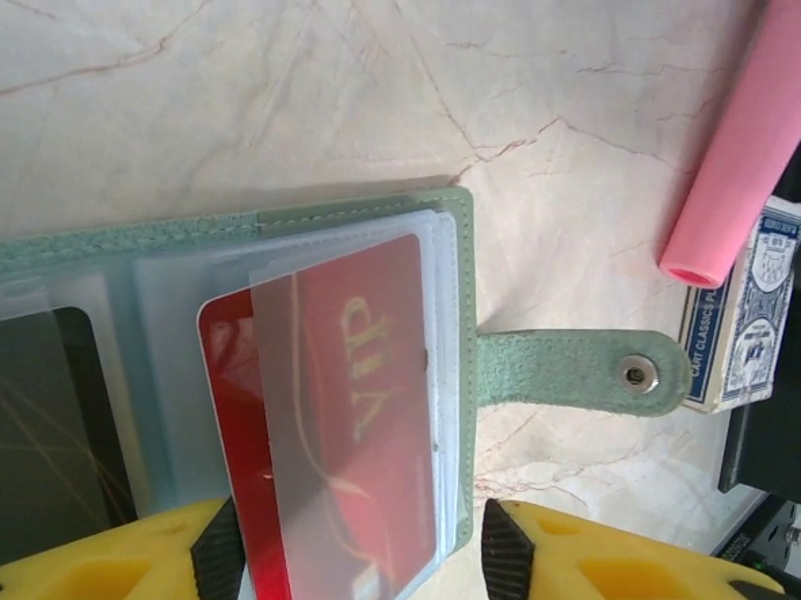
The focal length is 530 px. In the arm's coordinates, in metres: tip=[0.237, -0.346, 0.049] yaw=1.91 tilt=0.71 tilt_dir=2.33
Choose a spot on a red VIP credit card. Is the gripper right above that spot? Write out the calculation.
Red VIP credit card: at (342, 408)
Going straight down, the gripper lands at: (318, 496)
Gap right in the image ≈ 0.007 m
Gap up in the image ≈ 0.017 m
Image right, in the arm's axes = (cos(yaw), sin(yaw)) = (cos(1.91), sin(1.91)) = (-0.333, 0.943)
Image up, in the arm's axes = (-sin(yaw), cos(yaw)) = (-0.943, -0.333)
Move = gap right × image right + gap up × image up = 0.007 × (-0.333, 0.943) + 0.017 × (-0.943, -0.333) = (-0.018, 0.001) m
Target = tip + move = (0.237, -0.346) + (-0.018, 0.001) = (0.219, -0.345) m
Distance to move = √((-0.018)² + 0.001²) = 0.018 m
Lined up (within 0.02 m)? 0.018 < 0.02, so yes
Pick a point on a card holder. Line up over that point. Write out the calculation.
Card holder: at (342, 224)
Going straight down, the gripper lands at: (318, 496)
Gap right in the image ≈ 0.017 m
Gap up in the image ≈ 0.052 m
Image right, in the arm's axes = (cos(yaw), sin(yaw)) = (cos(1.91), sin(1.91)) = (-0.333, 0.943)
Image up, in the arm's axes = (-sin(yaw), cos(yaw)) = (-0.943, -0.333)
Move = gap right × image right + gap up × image up = 0.017 × (-0.333, 0.943) + 0.052 × (-0.943, -0.333) = (-0.055, -0.001) m
Target = tip + move = (0.237, -0.346) + (-0.055, -0.001) = (0.182, -0.347) m
Distance to move = √((-0.055)² + (-0.001)²) = 0.055 m
Lined up to begin with (within 0.02 m)? 0.055 ≥ 0.02, so no
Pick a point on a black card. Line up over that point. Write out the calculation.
Black card: at (15, 434)
Going straight down, the gripper lands at: (318, 496)
Gap right in the image ≈ -0.047 m
Gap up in the image ≈ 0.021 m
Image right, in the arm's axes = (cos(yaw), sin(yaw)) = (cos(1.91), sin(1.91)) = (-0.333, 0.943)
Image up, in the arm's axes = (-sin(yaw), cos(yaw)) = (-0.943, -0.333)
Move = gap right × image right + gap up × image up = -0.047 × (-0.333, 0.943) + 0.021 × (-0.943, -0.333) = (-0.004, -0.051) m
Target = tip + move = (0.237, -0.346) + (-0.004, -0.051) = (0.233, -0.397) m
Distance to move = √((-0.004)² + (-0.051)²) = 0.051 m
Lined up to begin with (within 0.02 m)? 0.051 ≥ 0.02, so no
